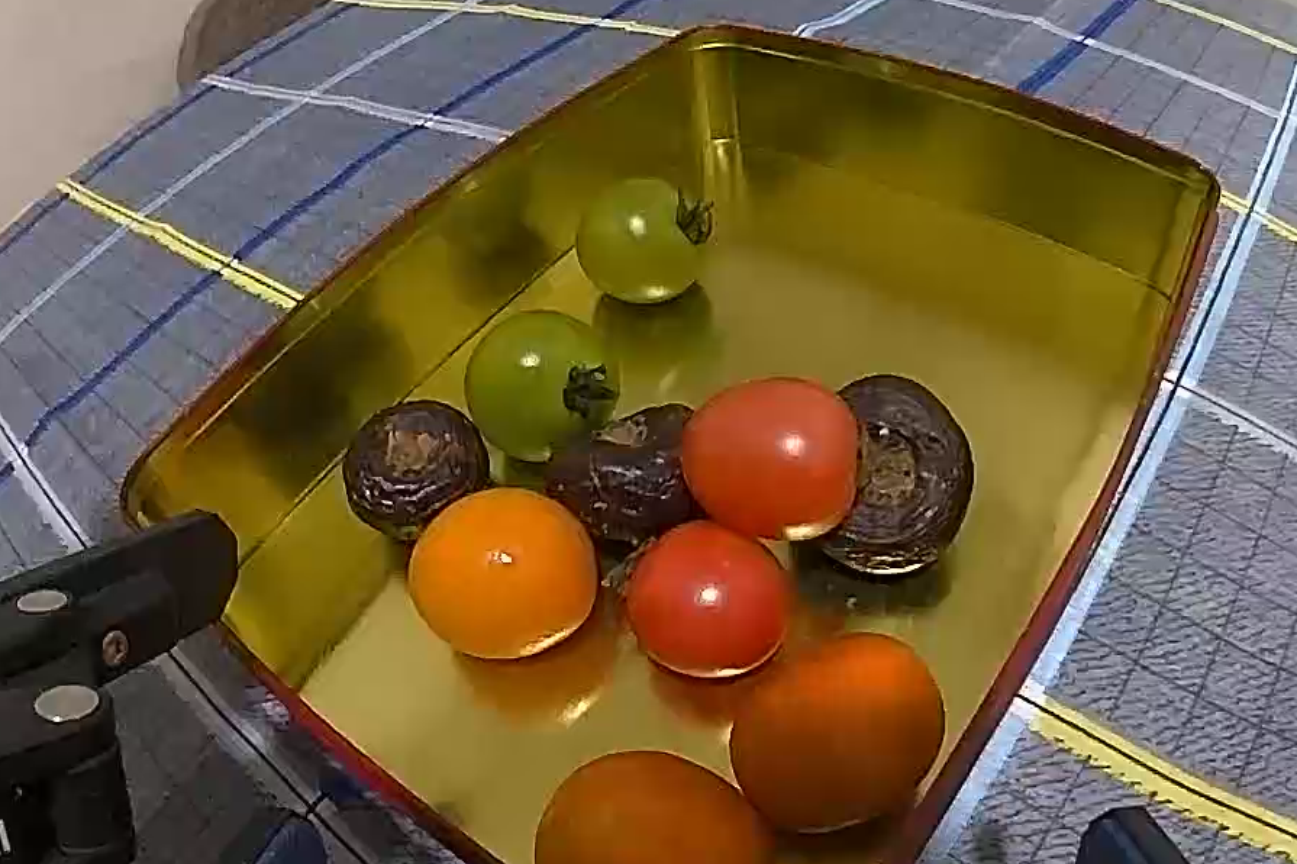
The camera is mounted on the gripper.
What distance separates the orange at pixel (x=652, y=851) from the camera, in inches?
Around 5.1 inches.

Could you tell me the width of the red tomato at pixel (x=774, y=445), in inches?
About 1.3 inches.

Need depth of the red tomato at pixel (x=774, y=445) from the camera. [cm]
It's roughly 15.7 centimetres from the lens.

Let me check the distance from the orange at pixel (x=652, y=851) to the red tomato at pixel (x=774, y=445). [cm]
About 7.3 centimetres, straight-line.

